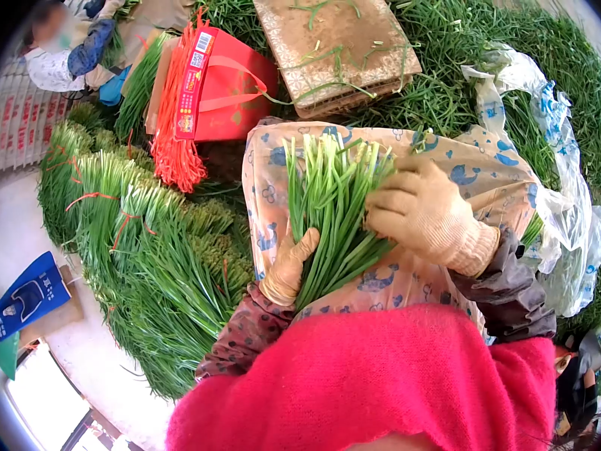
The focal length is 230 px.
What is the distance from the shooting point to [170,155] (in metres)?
0.454

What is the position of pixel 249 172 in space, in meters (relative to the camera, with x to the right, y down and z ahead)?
(-0.087, -0.090, 0.381)

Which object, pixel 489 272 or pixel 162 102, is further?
pixel 162 102

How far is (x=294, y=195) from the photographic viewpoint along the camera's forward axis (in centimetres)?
31.6

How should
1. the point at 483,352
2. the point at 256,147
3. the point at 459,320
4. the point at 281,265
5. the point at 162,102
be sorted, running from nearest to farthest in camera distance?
1. the point at 483,352
2. the point at 459,320
3. the point at 281,265
4. the point at 256,147
5. the point at 162,102

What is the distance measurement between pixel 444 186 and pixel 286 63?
482 millimetres

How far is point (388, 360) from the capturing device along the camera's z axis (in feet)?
0.580

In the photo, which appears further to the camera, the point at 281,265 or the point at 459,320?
the point at 281,265

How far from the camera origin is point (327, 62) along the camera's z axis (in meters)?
0.443

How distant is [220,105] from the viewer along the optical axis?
0.456 metres

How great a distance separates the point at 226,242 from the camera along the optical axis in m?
0.618

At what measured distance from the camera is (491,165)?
0.303 meters

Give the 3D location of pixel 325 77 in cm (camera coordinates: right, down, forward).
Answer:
(5.4, -34.5, 45.5)

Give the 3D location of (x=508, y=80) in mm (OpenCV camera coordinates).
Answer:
(565, -408, 333)

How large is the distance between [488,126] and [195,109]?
73.4 cm

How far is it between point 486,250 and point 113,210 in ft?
2.650

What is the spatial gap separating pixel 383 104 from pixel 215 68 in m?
0.464

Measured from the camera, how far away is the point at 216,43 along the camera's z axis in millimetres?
374

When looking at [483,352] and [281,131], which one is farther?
[281,131]

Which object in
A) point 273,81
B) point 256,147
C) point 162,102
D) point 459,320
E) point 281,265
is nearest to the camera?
point 459,320

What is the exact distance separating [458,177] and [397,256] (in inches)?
8.66

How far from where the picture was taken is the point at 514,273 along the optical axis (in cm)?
17.4

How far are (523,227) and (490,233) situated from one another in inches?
8.42
